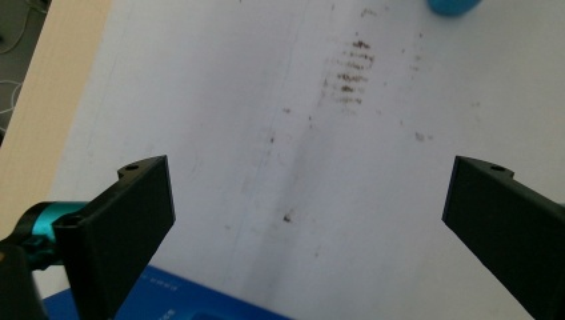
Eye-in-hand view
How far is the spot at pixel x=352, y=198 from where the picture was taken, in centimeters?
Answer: The spot at pixel x=352, y=198 sits about 26.9 cm away.
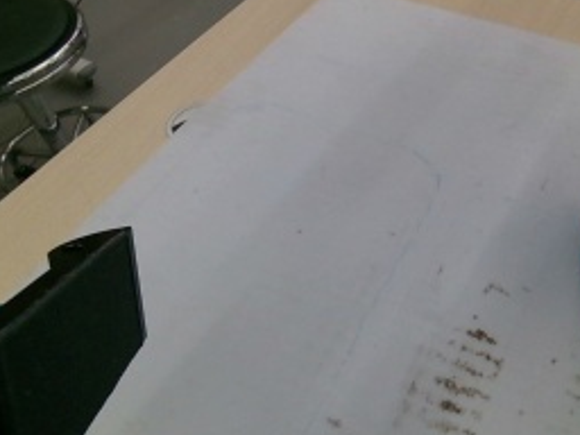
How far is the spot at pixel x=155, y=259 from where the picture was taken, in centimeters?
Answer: The spot at pixel x=155, y=259 sits about 32.1 cm away.
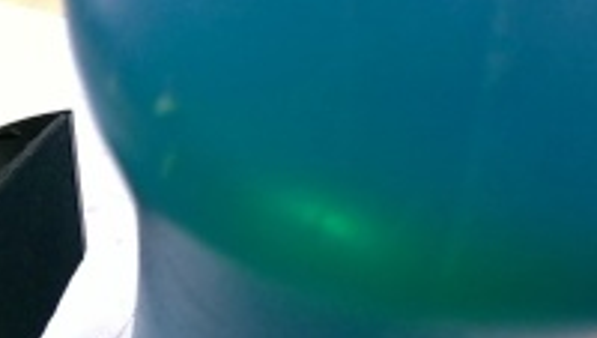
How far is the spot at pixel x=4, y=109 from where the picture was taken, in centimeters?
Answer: The spot at pixel x=4, y=109 sits about 27.8 cm away.
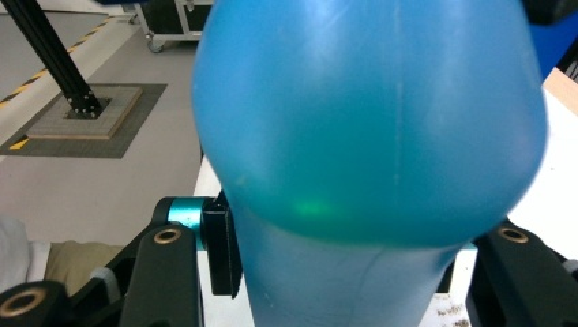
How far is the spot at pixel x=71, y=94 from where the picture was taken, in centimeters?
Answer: The spot at pixel x=71, y=94 sits about 143.4 cm away.
